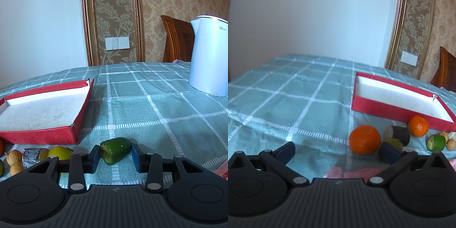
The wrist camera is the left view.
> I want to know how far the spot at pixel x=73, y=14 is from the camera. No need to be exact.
68 cm
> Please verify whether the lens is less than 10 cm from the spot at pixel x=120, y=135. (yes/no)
no
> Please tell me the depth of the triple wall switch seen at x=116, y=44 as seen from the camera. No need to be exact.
80 cm
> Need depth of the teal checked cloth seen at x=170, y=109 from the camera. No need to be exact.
25 cm
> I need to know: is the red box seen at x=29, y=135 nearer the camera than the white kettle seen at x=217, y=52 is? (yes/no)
yes
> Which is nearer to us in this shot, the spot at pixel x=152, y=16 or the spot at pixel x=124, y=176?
the spot at pixel x=124, y=176
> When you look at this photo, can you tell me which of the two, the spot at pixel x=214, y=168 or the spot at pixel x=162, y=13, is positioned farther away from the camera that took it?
the spot at pixel x=162, y=13
